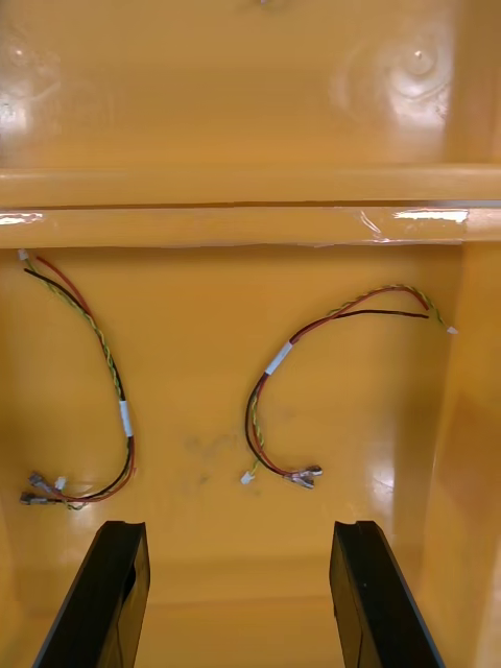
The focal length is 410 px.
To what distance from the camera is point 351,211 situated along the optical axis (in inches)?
6.88

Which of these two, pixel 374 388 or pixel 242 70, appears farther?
pixel 374 388

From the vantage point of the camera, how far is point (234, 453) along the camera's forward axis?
0.903ft

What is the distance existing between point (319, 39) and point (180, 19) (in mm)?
72

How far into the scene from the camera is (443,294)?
254 millimetres

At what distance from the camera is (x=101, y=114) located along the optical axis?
0.215 meters

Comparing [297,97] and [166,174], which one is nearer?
[166,174]

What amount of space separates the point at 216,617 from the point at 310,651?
7.1cm

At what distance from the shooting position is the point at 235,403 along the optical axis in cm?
26.5

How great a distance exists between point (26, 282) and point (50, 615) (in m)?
0.249

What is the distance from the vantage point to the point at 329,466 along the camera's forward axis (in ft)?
0.927

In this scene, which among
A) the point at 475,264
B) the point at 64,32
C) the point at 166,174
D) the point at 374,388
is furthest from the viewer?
the point at 374,388

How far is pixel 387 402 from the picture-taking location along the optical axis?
272mm

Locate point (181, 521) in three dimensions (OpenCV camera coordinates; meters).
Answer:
(-0.042, 0.132, 0.287)

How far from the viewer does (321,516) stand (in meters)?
0.294

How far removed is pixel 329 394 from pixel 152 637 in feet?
0.704

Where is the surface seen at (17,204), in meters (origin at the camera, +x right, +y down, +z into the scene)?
(-0.091, -0.053, 0.166)

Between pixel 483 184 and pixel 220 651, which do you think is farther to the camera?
pixel 220 651

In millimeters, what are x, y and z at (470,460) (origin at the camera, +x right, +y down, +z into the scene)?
(140, 78, 251)

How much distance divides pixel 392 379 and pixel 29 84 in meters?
0.267

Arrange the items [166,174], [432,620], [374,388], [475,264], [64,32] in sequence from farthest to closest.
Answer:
1. [432,620]
2. [374,388]
3. [475,264]
4. [64,32]
5. [166,174]

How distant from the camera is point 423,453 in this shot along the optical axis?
28.4cm

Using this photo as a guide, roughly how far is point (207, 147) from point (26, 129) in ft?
0.312
